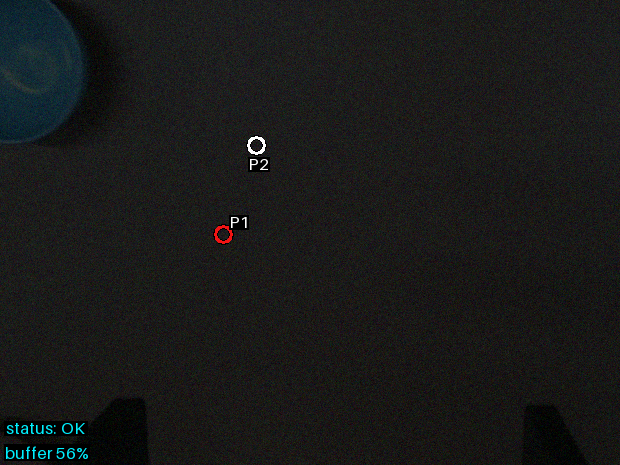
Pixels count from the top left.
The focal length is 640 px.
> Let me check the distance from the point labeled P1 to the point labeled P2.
Approx. 9.3 centimeters.
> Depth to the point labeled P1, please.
Approx. 63.1 centimeters.
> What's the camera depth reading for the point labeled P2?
Approx. 61.0 centimeters.
